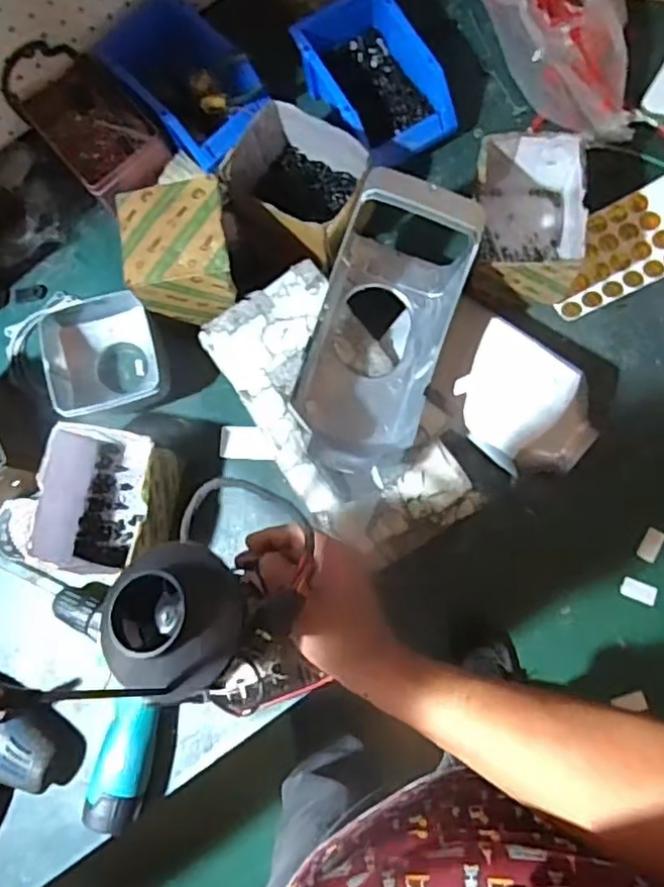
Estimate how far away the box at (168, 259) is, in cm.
65.8
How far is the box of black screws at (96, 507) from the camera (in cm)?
67.5
